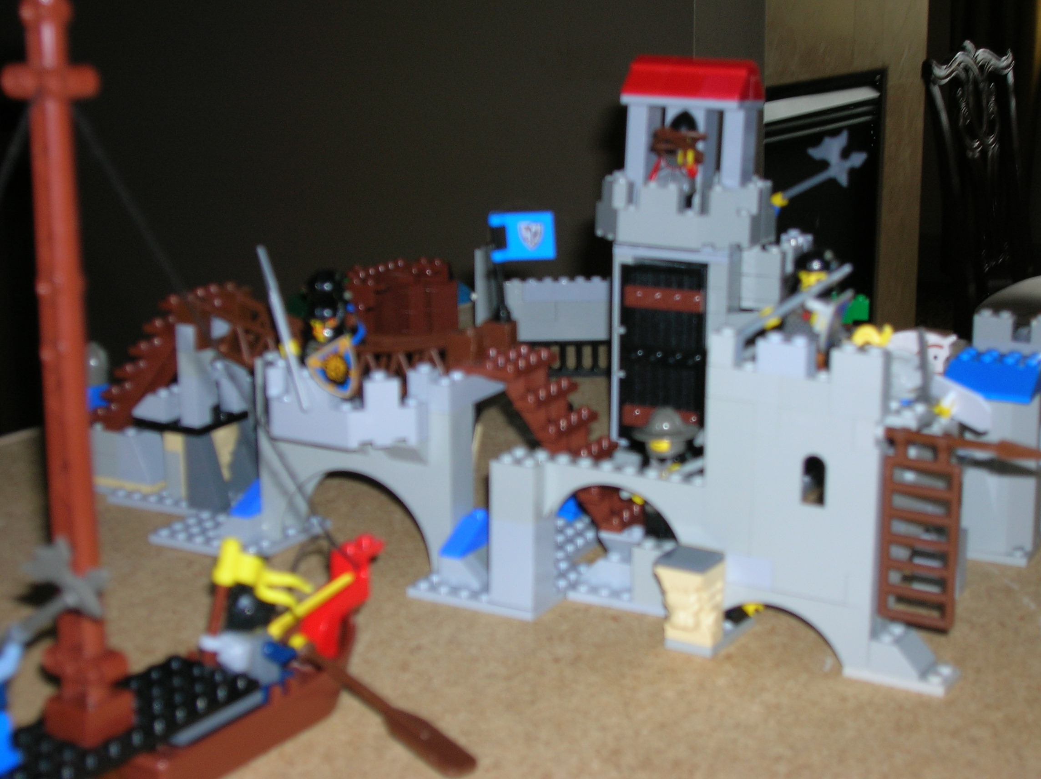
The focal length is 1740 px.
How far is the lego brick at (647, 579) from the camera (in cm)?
57.0
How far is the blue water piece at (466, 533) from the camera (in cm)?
59.4
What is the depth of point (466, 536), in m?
0.590
